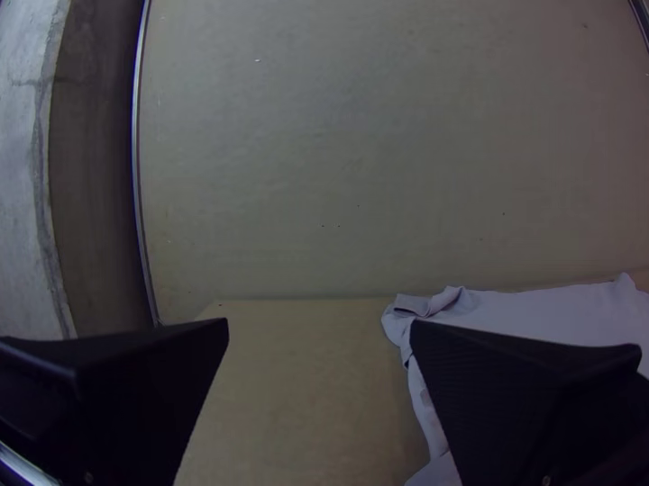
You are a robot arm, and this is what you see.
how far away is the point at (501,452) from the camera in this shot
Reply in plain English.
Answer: Relative to the camera, the point at (501,452) sits at a depth of 51 millimetres.
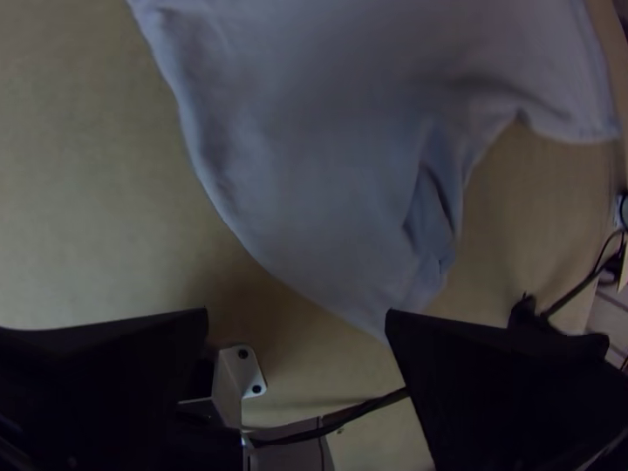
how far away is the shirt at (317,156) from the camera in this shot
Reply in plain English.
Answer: Relative to the camera, the shirt at (317,156) sits at a depth of 189 millimetres.
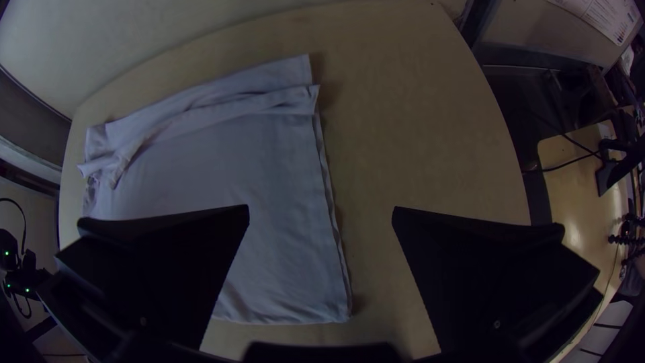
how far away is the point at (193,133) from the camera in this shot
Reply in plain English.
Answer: Relative to the camera, the point at (193,133) sits at a depth of 343 millimetres.
